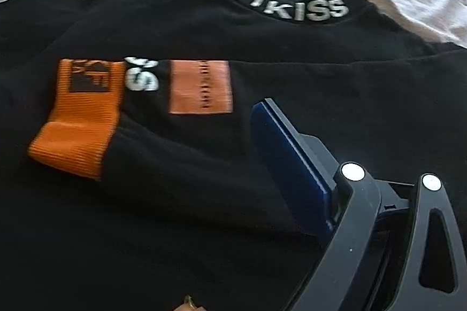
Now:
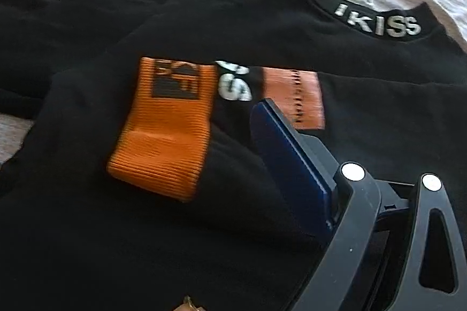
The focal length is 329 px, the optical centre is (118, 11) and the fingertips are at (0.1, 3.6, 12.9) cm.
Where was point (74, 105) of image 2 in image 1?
[4, 103]
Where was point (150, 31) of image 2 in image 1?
[72, 37]
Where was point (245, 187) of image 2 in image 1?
[144, 165]
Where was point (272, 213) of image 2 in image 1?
[170, 188]
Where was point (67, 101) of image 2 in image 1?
out of view
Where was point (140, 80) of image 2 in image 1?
[59, 78]
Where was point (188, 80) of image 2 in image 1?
[100, 76]
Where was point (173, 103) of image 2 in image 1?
[86, 97]
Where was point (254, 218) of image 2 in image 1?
[154, 193]
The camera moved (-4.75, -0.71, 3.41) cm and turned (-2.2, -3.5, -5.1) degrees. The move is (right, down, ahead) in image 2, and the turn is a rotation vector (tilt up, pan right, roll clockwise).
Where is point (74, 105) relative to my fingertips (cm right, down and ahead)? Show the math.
Match in image 1: (4, 103)
Lens distortion: too large to triangulate
Estimated depth ≈ 19.8 cm
Right of the camera ≈ -2.8 cm
Down from the camera ≈ 5.9 cm
Offset = (right, down, depth) - fingertips = (-2.8, 5.9, 19.8) - (0.1, 3.6, 12.9) = (-2.9, 2.3, 6.9) cm
Between the fingers? no
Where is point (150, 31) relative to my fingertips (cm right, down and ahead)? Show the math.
Match in image 1: (72, 37)
Lens distortion: small
Corrected for the turn = (72, 37) rotated by (2.2, 3.5, 5.1) degrees = (91, 21)
Parallax in x = 91 - 150 = -59 px
Pixels from centre = 91 - 118 = -27 px
Depth = (focal length · move right - pixels from centre · move ahead) / parallax = (329 · (-4.75) - (-27) · 3.41) / (-59) = (-1562.75 - (-92.07)) / (-59) = -1470.68 / (-59) = 24.9 cm
Right of the camera = (x - centre x) · depth / focal length = (150 - 118) · 24.9 / 329 = 2.4 cm
Down from the camera = (y - centre y) · depth / focal length = (31 - 11) · 24.9 / 329 = 1.5 cm
Offset = (right, down, depth) - fingertips = (2.4, 1.5, 24.9) - (0.1, 3.6, 12.9) = (2.3, -2.1, 12.0) cm
Between the fingers? no
